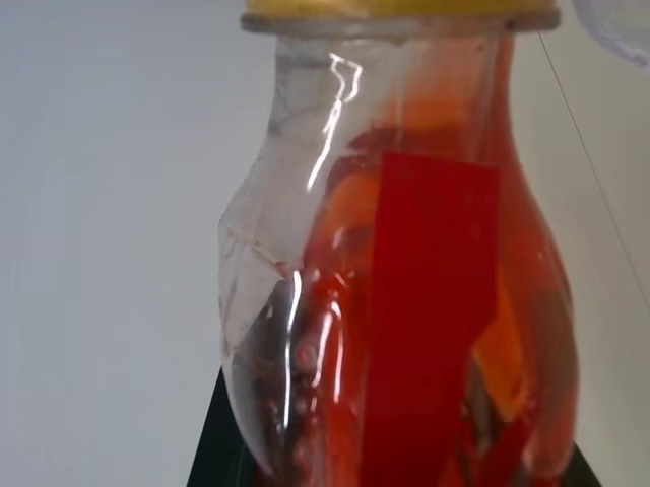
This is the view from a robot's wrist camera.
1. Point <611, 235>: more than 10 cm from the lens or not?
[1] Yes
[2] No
1
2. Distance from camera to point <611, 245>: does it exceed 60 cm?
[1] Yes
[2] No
2
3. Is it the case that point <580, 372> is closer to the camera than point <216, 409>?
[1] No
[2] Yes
1
